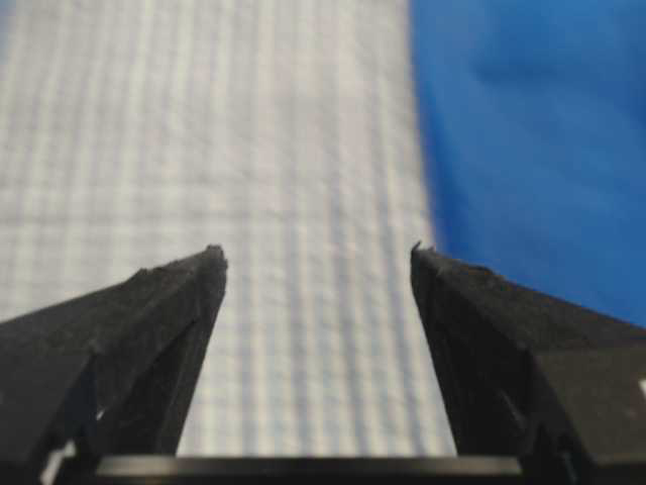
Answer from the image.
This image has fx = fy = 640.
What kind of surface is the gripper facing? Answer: It is facing a pale fabric surface with thin bluish-grey stripes.
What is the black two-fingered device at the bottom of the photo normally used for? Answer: Gripping and picking up objects
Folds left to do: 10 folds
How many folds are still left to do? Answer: 10 folds
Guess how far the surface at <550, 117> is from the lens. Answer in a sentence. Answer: The surface at <550, 117> sits about 41.1 cm away.
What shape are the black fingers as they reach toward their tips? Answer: Tapered, narrowing to a point
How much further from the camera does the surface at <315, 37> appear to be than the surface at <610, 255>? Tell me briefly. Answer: Around 8.4 cm, I think.
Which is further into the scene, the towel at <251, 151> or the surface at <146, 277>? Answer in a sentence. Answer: That's the towel at <251, 151>.
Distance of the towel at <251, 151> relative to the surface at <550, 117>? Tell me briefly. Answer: Close to 19.2 cm.
